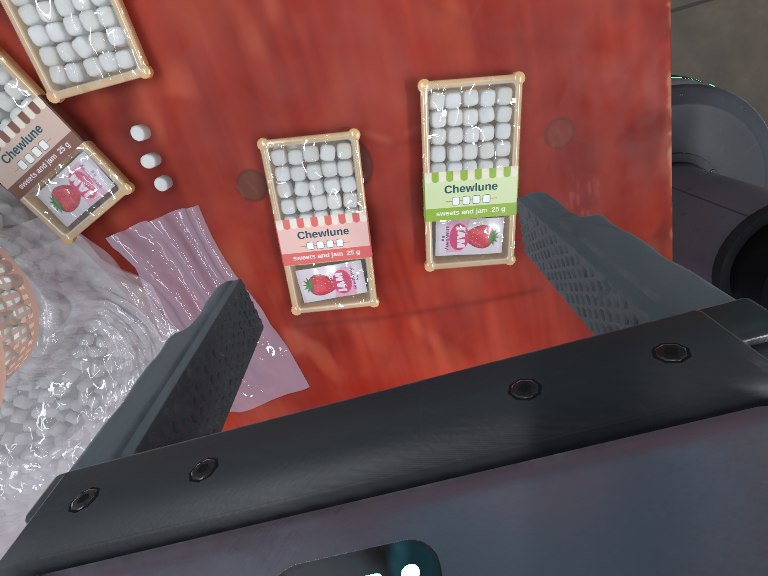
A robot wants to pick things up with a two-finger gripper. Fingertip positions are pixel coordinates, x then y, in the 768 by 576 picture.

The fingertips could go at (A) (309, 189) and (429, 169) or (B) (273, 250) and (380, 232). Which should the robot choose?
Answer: B

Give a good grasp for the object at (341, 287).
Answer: [[266, 231], [382, 219]]

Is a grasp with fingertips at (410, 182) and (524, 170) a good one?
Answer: Yes

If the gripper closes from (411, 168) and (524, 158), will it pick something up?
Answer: Yes

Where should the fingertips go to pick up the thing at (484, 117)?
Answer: [[406, 181], [527, 171]]

